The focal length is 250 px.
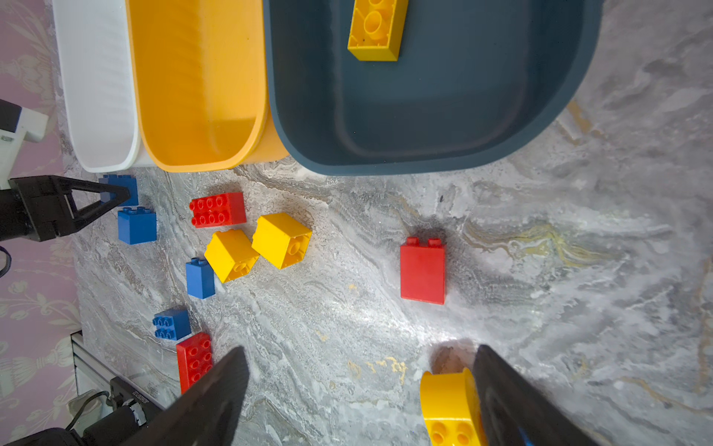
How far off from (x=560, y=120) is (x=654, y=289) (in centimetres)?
10.3

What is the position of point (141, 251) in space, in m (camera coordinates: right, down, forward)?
(-0.341, 0.050, 0.393)

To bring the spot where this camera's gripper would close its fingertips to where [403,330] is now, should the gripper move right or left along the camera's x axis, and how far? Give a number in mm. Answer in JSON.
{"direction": "right", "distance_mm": 39}

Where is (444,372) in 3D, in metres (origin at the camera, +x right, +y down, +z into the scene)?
(0.068, 0.115, 0.198)

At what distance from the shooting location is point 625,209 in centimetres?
14.1

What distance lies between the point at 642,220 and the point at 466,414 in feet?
0.479

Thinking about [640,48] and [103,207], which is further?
[103,207]

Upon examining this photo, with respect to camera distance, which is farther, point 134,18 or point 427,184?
point 134,18

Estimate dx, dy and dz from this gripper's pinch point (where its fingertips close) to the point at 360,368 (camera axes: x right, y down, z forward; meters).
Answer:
(0.003, 0.080, 0.137)

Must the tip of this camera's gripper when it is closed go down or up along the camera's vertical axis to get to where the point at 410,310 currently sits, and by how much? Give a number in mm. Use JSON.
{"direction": "down", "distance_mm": 21}

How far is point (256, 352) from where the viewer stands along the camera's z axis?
295mm

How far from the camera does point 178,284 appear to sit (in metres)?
0.354

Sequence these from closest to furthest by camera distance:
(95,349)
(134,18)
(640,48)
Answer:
(640,48) → (134,18) → (95,349)

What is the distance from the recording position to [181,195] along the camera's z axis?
0.329m

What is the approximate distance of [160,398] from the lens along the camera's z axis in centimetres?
41.2

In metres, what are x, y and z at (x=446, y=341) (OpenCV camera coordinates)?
(0.069, 0.090, 0.195)

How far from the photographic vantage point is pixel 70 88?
0.301m

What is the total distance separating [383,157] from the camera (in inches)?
7.67

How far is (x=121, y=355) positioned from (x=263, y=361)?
38.1 centimetres

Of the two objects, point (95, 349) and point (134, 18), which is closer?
point (134, 18)

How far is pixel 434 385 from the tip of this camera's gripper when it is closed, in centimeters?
11.3

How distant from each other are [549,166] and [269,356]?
311 mm

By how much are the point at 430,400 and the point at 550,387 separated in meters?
0.079

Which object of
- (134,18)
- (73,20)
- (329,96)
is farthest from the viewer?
(73,20)

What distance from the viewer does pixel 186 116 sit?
0.265 m

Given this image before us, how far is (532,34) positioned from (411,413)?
0.272 meters

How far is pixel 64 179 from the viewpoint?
294mm
